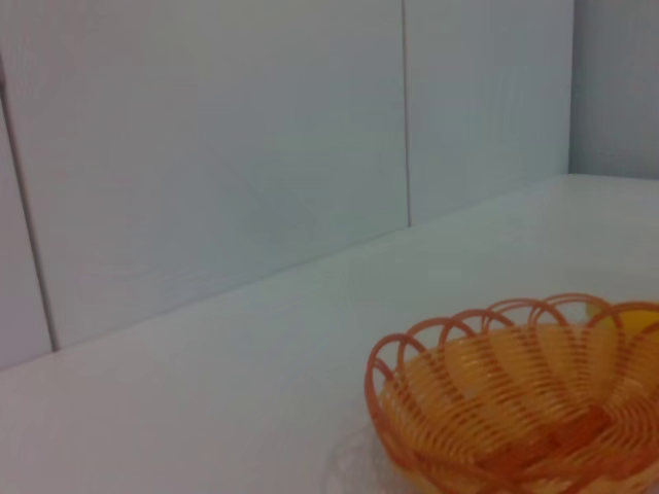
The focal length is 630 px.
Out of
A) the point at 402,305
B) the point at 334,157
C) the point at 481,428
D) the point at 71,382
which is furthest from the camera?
the point at 334,157

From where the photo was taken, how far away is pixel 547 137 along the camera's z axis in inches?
33.45

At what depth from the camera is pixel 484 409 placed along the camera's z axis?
32.2 cm

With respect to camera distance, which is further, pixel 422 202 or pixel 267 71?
pixel 422 202

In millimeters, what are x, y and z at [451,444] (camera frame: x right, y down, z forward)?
(61, 93, 300)

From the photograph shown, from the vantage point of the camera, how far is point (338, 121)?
58.5 cm

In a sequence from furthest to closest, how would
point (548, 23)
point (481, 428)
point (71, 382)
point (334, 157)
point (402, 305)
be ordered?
1. point (548, 23)
2. point (334, 157)
3. point (402, 305)
4. point (71, 382)
5. point (481, 428)

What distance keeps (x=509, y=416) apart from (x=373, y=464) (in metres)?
0.075

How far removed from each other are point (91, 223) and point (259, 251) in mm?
154

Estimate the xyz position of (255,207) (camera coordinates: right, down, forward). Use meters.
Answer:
(-0.057, -0.037, 0.540)

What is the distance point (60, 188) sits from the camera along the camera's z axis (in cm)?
42.5

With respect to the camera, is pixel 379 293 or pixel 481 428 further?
pixel 379 293

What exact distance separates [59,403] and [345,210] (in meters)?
0.325

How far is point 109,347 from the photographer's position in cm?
45.1

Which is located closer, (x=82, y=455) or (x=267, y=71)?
(x=82, y=455)

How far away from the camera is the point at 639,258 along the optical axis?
1.788 ft

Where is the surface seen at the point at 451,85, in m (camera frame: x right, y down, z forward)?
(0.141, -0.180, 0.690)

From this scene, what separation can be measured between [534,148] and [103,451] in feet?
2.248

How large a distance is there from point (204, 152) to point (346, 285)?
161mm

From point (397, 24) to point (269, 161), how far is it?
20.1cm

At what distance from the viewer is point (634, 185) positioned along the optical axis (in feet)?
2.649

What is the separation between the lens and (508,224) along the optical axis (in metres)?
0.674

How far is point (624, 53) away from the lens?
82.7 centimetres
